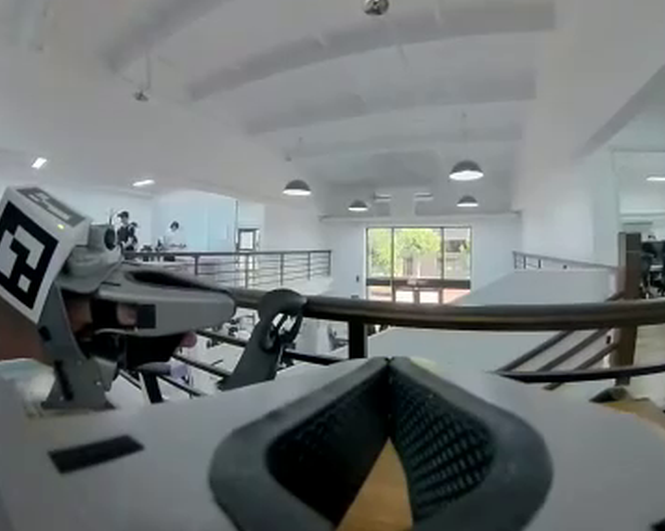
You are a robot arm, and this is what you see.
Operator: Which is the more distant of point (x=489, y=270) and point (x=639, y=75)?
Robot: Point (x=489, y=270) is further away.
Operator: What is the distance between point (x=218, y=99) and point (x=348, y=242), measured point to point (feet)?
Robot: 13.2 feet or so.
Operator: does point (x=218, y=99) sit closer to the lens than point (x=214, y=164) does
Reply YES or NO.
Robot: YES
